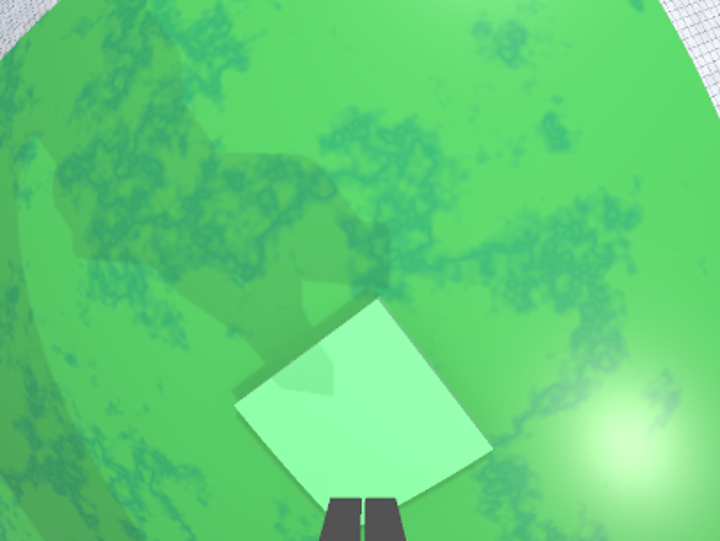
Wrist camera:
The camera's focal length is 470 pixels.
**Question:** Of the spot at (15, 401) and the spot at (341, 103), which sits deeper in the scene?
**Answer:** spot at (15, 401)

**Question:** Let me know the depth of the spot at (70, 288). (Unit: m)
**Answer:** 0.200

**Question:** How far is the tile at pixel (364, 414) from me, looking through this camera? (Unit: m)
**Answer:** 0.178

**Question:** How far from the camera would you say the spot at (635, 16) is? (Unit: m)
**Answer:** 0.149

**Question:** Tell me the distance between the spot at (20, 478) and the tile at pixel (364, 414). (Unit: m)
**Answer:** 0.237

